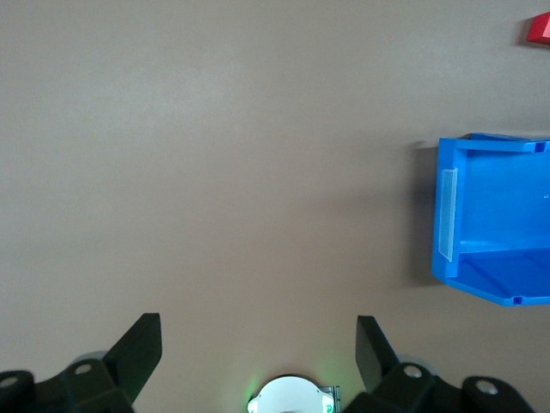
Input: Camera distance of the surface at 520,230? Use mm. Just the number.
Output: 606
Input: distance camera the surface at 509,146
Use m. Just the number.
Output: 0.448
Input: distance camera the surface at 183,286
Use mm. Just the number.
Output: 646
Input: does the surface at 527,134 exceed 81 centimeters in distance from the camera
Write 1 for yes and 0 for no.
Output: 0
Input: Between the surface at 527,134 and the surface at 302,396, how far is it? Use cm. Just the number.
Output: 65.5
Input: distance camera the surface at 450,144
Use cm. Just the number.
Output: 51.1
